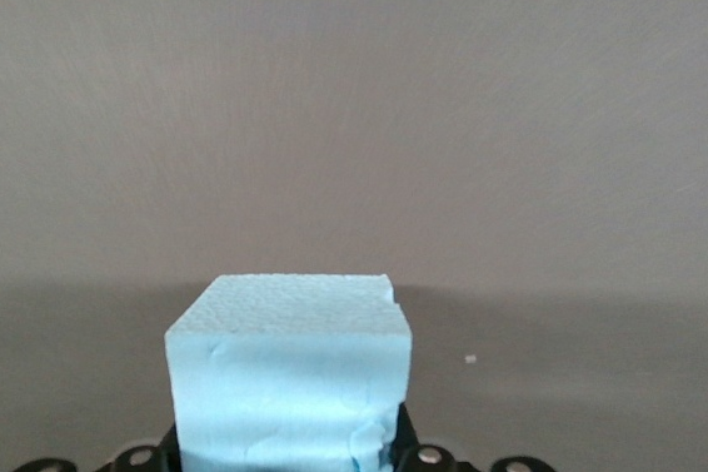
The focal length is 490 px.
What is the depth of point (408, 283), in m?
0.210
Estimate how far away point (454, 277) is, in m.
0.209
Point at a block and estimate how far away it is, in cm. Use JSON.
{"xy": [289, 364], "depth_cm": 11.0}
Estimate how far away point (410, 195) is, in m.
0.205
